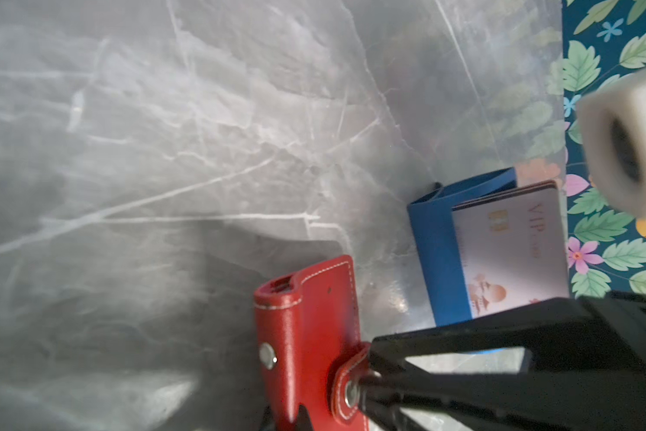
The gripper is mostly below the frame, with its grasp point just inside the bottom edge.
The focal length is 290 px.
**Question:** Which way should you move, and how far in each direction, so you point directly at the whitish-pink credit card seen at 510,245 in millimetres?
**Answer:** right: 128 and up: 15

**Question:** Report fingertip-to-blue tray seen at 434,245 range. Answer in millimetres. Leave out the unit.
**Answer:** 136

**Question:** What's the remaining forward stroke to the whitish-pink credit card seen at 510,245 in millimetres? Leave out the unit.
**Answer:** 93

